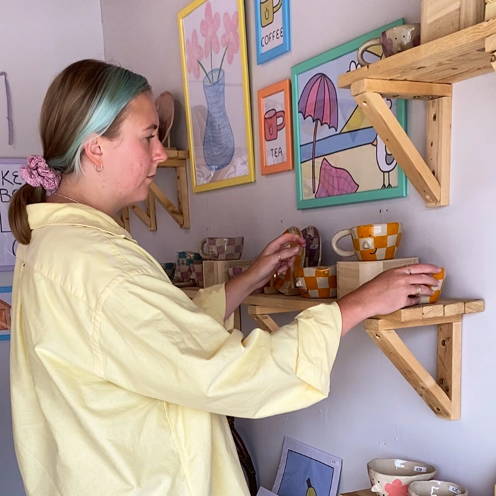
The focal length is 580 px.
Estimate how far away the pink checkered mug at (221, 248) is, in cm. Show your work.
Edge pixels: (199, 248), (243, 247)
True size ~ 10.1 cm
Apparent size = sqrt((243 - 199)**2 + (248 - 247)**2) = 44 px
Depth = focal length * true size / apparent size = 580 * 10.1 / 44 = 133.1 cm
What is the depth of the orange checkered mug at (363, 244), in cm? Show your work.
Edge pixels: (331, 245), (401, 239)
True size ~ 10.9 cm
Apparent size = sqrt((401 - 331)**2 + (245 - 239)**2) = 70 px
Depth = focal length * true size / apparent size = 580 * 10.9 / 70 = 90.3 cm
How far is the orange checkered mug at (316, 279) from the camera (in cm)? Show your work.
Edge pixels: (295, 282), (336, 282)
True size ~ 7.1 cm
Apparent size = 336 - 295 = 41 px
Depth = focal length * true size / apparent size = 580 * 7.1 / 41 = 100.4 cm
